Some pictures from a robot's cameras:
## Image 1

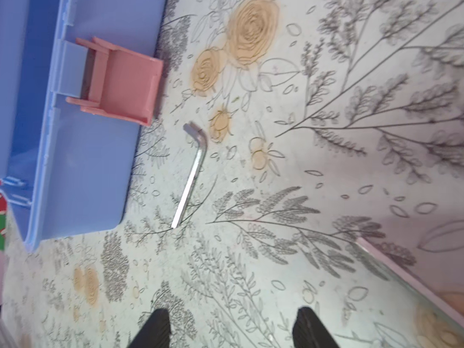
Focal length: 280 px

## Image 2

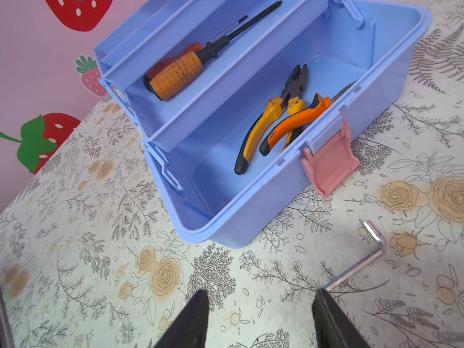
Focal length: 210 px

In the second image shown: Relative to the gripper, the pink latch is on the right.
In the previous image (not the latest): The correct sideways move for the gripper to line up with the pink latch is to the left.
